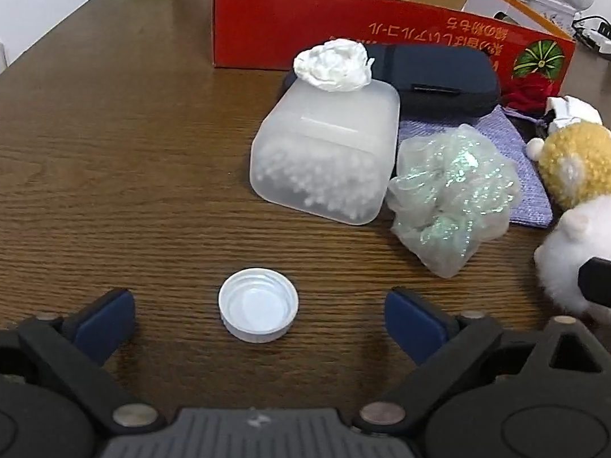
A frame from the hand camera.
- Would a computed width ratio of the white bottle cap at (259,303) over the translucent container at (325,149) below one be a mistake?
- No.
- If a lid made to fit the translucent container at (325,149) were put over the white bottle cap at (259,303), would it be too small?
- No.
